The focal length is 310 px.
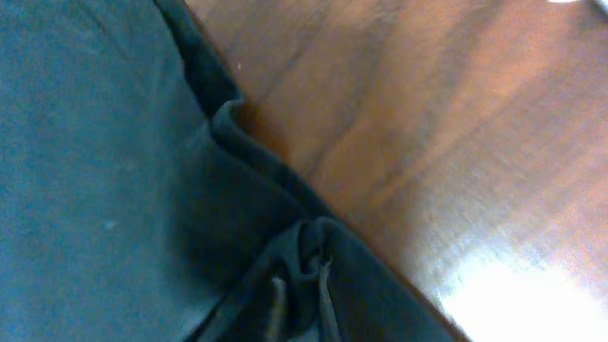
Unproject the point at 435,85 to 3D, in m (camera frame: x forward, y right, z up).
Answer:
(0.087, 0.037, 0.024)

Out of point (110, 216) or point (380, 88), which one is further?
point (110, 216)

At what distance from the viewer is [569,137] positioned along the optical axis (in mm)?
82

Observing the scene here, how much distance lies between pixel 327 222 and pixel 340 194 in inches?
0.43

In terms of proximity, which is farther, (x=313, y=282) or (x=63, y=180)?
(x=63, y=180)

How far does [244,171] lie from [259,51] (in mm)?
38

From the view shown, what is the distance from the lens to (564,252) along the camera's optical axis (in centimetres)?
8.6

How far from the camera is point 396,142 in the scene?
0.092 meters

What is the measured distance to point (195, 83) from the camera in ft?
0.321

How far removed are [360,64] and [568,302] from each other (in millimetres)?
89

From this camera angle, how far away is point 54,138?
113 millimetres

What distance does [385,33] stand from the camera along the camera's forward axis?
8.9cm

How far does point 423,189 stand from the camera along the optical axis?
9.2 cm

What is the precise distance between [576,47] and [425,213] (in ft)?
0.187

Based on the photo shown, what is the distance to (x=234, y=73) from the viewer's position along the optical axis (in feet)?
0.326

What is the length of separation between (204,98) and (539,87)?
0.096 meters

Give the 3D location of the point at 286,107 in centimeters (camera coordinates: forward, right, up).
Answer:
(9.8, -0.6, 2.0)

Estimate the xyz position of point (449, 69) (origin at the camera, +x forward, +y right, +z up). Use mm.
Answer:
(86, 41, 28)

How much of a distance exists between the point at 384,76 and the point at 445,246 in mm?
53

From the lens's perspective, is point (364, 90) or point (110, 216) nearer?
point (364, 90)

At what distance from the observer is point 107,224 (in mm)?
114
